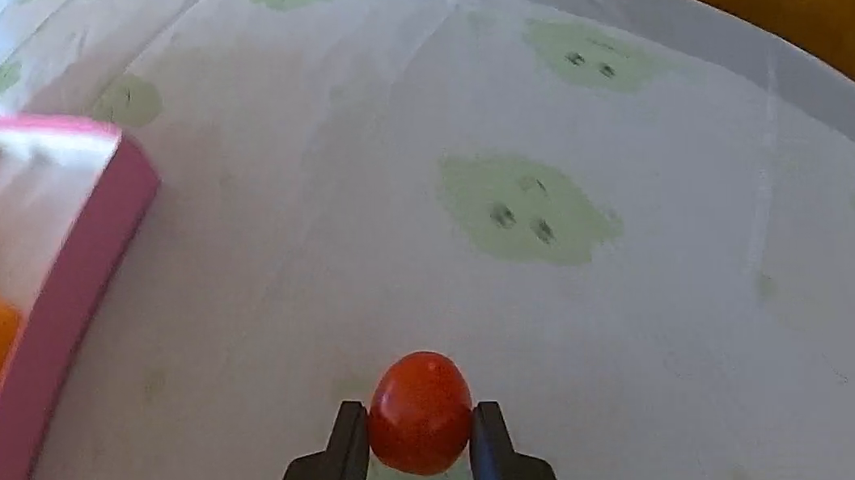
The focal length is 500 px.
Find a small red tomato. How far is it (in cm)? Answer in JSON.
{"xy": [421, 406], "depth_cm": 11.0}
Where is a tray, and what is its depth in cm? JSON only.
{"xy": [53, 195], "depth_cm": 19.4}
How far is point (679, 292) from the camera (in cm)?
15.6
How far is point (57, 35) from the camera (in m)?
0.273
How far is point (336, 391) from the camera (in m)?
0.152
